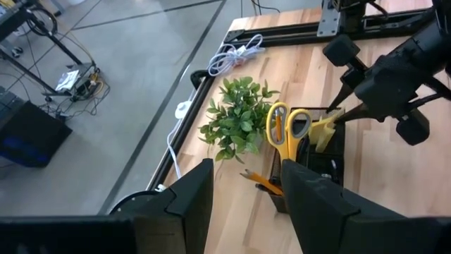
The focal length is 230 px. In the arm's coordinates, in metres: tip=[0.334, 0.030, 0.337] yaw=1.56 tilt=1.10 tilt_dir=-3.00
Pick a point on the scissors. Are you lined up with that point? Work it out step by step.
Scissors: at (285, 127)
Spot straight below the gripper: below the image
Offset right in the image ≈ 0.027 m
Offset up in the image ≈ 0.186 m
Image right, in the arm's axes = (cos(yaw), sin(yaw)) = (cos(1.56), sin(1.56)) = (0.011, 1.000)
Image up, in the arm's axes = (-sin(yaw), cos(yaw)) = (-1.000, 0.011)
Move = offset right × image right + offset up × image up = 0.027 × (0.011, 1.000) + 0.186 × (-1.000, 0.011) = (-0.186, 0.029) m
Goal = tip + move = (0.334, 0.030) + (-0.186, 0.029) = (0.148, 0.059) m
Length of the move = √((-0.186)² + 0.029²) = 0.188 m
Lined up (within 0.02 m)? 0.188 ≥ 0.02, so no
